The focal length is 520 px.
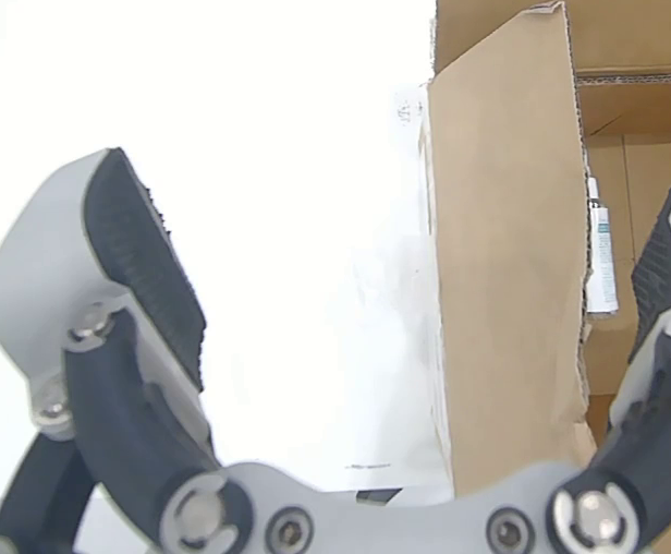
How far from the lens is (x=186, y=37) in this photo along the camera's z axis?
18.25 inches

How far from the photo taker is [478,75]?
227 millimetres

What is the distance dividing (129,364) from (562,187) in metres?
0.153

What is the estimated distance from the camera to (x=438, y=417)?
458 millimetres

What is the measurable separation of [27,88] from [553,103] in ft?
1.592

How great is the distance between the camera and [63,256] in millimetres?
98

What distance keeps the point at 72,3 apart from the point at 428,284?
42.1 cm

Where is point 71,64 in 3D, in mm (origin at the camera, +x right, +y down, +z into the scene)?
(-245, -193, 475)

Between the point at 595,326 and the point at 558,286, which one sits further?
the point at 595,326

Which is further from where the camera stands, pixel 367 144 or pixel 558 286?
pixel 367 144

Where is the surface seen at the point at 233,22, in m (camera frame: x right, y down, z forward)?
(-0.097, -0.232, 0.459)

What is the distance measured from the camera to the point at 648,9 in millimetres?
237

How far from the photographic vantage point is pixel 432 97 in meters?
0.278

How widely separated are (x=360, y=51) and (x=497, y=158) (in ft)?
0.920

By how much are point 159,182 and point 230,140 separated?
72 mm

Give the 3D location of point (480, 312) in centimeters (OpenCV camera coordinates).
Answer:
(6.9, 1.7, 24.9)

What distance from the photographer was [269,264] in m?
0.466

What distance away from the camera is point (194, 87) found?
18.31 inches

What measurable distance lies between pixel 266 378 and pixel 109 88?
11.56 inches

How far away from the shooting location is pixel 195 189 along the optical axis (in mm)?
469
